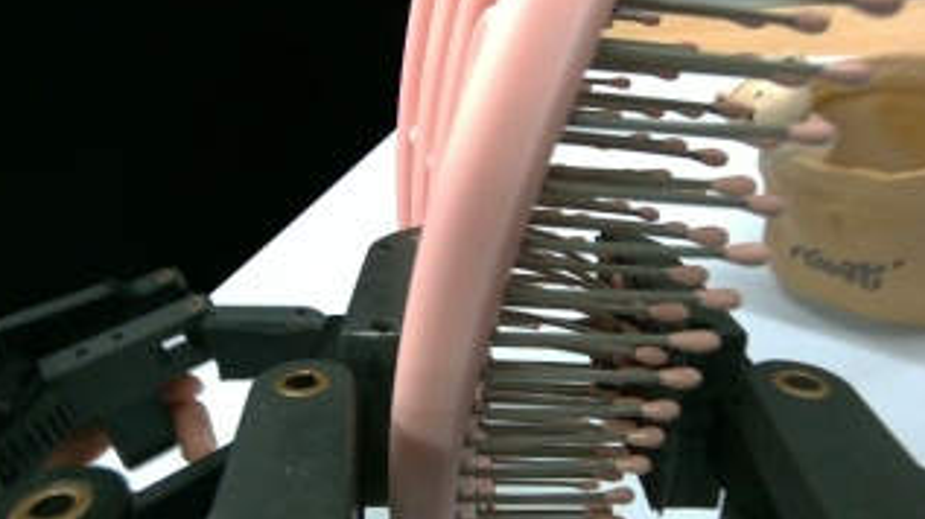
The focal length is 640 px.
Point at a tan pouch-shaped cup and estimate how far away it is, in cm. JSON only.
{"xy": [891, 237], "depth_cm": 20.6}
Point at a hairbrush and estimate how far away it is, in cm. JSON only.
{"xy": [523, 421], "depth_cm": 7.9}
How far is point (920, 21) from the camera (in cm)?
38.2
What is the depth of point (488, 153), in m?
0.052
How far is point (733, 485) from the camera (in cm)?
7.3
